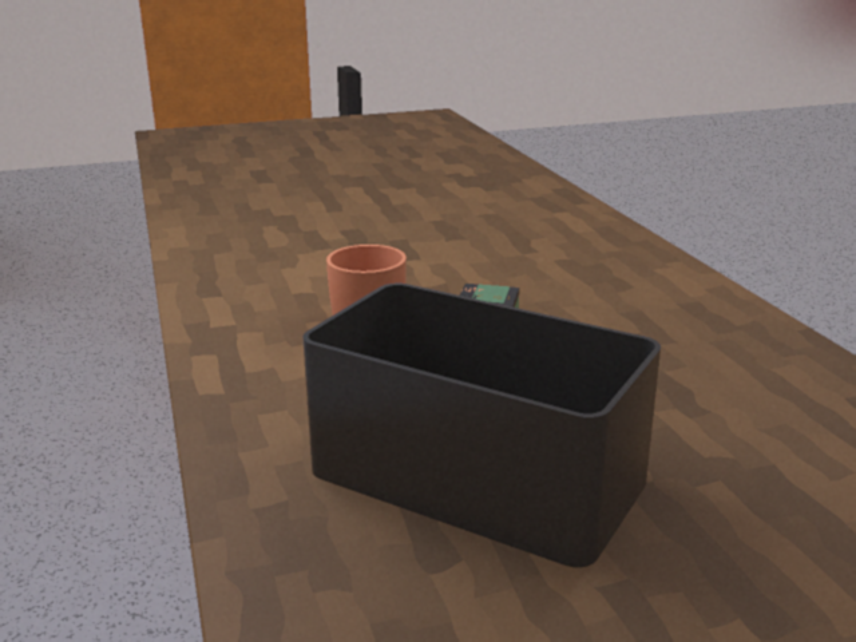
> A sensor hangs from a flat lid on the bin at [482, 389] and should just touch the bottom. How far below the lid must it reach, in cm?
10.7
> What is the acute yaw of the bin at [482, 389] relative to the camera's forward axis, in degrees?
59
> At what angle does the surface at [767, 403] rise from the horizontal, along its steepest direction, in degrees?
0
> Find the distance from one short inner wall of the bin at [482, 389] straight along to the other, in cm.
21.8
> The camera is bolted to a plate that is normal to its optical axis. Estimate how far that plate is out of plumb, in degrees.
24
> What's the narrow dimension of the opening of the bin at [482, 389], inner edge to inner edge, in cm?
11.8
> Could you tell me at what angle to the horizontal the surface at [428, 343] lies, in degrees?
90
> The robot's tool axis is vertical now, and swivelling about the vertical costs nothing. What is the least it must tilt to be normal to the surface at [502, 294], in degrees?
0
